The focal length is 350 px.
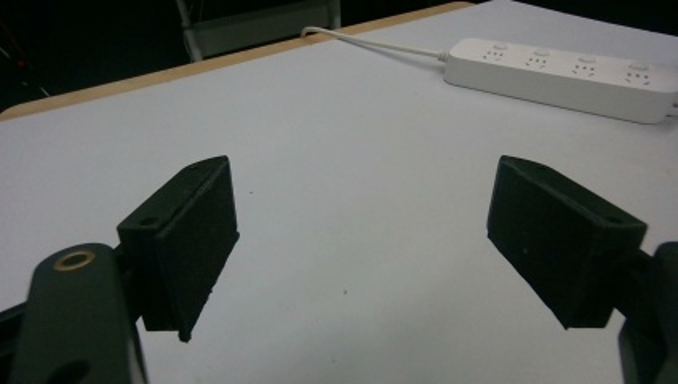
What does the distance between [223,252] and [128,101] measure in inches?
15.67

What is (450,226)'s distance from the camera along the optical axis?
0.759 feet

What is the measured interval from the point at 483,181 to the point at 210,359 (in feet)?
0.711

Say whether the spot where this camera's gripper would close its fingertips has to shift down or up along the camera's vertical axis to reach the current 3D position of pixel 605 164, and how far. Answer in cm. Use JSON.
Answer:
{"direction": "up", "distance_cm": 2.4}

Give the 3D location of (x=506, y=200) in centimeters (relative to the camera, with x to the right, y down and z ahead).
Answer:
(4.8, 0.2, 10.0)

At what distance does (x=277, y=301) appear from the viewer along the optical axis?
0.196 metres

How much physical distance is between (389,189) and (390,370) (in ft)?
0.432

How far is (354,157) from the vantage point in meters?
0.295

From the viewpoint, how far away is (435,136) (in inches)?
12.31

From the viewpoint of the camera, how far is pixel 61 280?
62 mm

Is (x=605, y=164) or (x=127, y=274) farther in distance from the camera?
(x=605, y=164)

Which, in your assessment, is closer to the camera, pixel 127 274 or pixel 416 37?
pixel 127 274

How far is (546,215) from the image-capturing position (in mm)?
85

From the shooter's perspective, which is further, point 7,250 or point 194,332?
point 7,250

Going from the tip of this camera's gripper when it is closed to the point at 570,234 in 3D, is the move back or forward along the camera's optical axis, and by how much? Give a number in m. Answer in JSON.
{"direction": "back", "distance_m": 0.034}

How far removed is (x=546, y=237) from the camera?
8.5 cm

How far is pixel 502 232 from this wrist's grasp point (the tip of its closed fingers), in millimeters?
41

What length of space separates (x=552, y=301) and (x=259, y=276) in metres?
0.162

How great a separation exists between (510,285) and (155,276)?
0.186 metres

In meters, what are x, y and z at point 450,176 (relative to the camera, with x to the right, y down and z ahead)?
(0.086, -0.012, 0.269)

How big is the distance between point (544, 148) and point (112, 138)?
1.319ft

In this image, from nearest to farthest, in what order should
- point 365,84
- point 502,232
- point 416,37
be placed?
point 502,232
point 365,84
point 416,37

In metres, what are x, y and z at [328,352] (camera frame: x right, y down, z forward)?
(-0.005, 0.080, 0.172)

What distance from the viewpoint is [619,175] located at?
261 mm

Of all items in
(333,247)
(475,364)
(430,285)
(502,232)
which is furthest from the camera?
(333,247)

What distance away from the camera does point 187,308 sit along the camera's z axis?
7.8 centimetres

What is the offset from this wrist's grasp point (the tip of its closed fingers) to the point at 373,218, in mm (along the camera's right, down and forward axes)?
(14, 16, 129)
